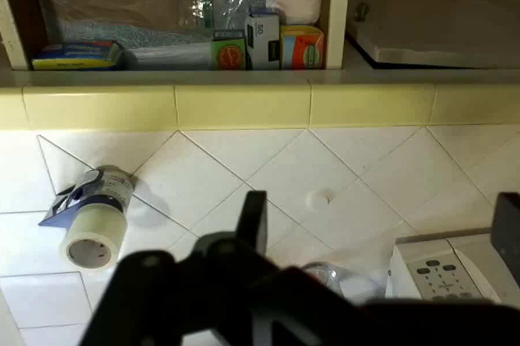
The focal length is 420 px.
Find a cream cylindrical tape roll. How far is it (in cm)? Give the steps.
Location: (92, 243)
Edges: (81, 268), (111, 206)
Size in pixels = √((111 − 81)² + (268 − 206)²) = 69 px
Actual size ≈ 7.3 cm
Distance = focal length × actual size / size in pixels = 420 × 7.3 / 69 = 44.4 cm
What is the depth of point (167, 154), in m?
0.512
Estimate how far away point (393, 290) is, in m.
0.643
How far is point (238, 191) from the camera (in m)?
0.556
